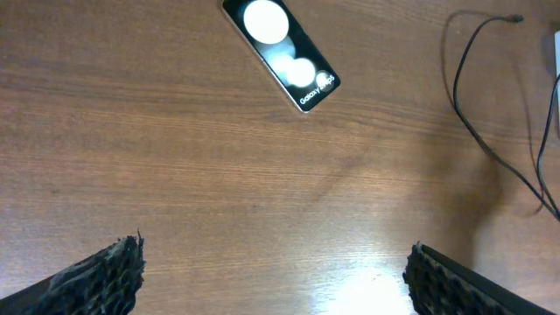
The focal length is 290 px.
<question>How much left-right adjustment before the fingers are lined up with the phone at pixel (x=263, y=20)?</question>
<answer>left by 21 mm</answer>
<question>The phone: how far in front of the fingers, along the direction the hand points?</question>
<answer>316 mm</answer>
<question>What is the up/down distance the TCP must travel in the tool frame to align with the phone?</question>
<answer>up by 71 mm</answer>
